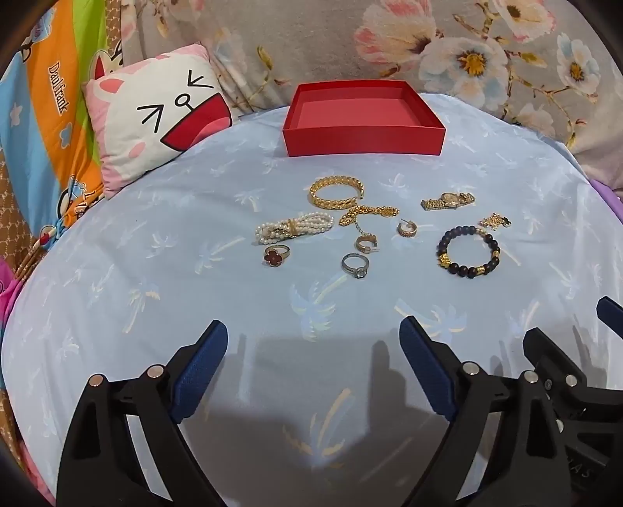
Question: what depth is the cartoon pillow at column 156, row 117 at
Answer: ~36.5 cm

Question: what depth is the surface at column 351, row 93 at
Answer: ~44.8 cm

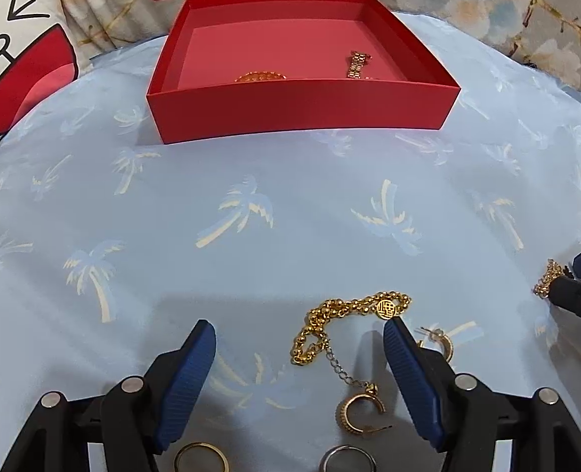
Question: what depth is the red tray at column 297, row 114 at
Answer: ~21.5 cm

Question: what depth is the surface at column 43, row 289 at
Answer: ~13.1 cm

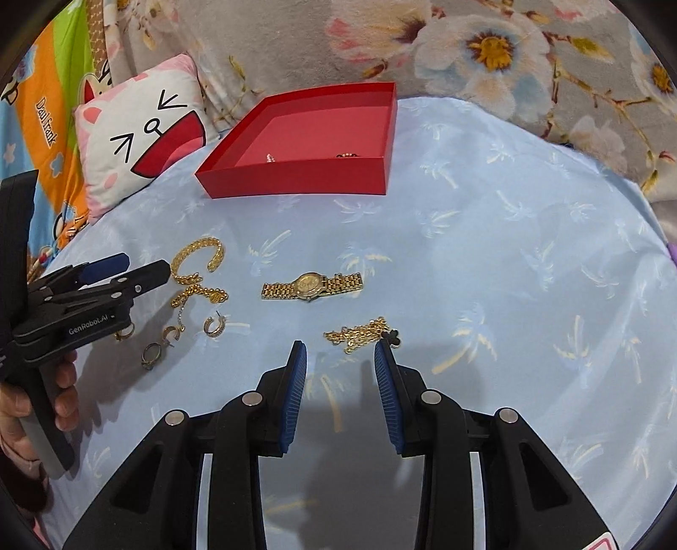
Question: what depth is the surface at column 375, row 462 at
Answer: ~11.3 cm

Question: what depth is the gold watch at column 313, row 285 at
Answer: ~18.8 cm

